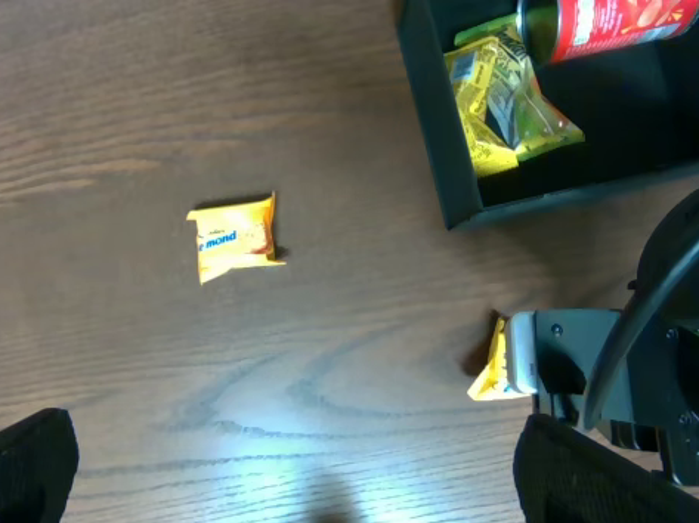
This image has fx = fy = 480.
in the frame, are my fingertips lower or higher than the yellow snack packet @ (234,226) The fingertips are lower in the frame.
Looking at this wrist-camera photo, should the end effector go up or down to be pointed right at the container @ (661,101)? Up, in the camera frame.
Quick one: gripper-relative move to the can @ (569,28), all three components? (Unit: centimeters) You'd move 19.4 centimetres right, 7.5 centimetres up and 30.1 centimetres forward.
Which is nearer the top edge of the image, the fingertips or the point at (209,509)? The fingertips are nearer the top of the image than the point at (209,509).
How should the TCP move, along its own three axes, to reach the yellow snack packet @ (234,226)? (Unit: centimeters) The fingertips will meet the yellow snack packet @ (234,226) after a gripper-frame move of 4.6 centimetres left, 6.8 centimetres down and 28.6 centimetres forward.
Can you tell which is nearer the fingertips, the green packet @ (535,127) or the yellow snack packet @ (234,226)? closer: the yellow snack packet
